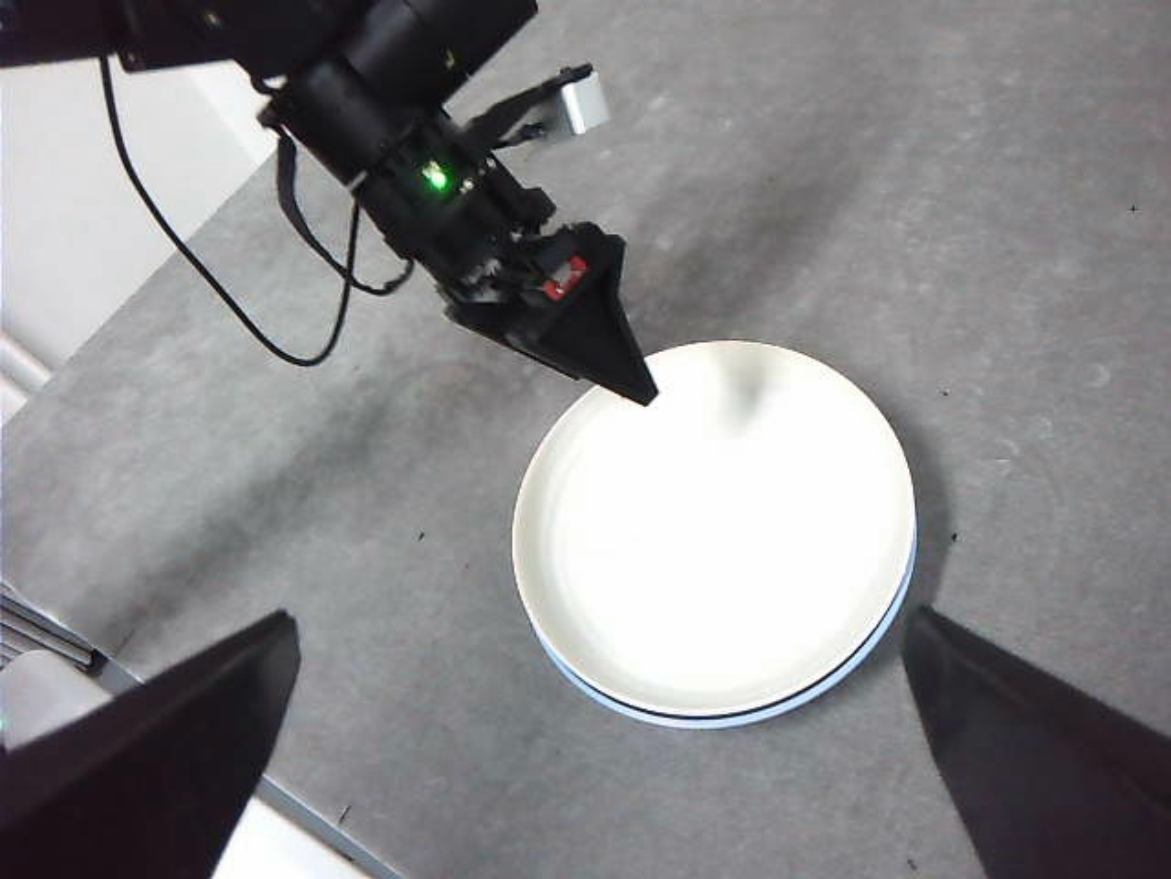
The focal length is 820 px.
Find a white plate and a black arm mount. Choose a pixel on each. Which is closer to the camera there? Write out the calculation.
White plate: pixel (714, 539), depth ~ 43.0 cm
Black arm mount: pixel (372, 68), depth ~ 30.2 cm
Compare the depths: 30.2 < 43.0
Answer: black arm mount
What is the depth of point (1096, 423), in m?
0.406
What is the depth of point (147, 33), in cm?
28.8
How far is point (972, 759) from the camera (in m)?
0.103
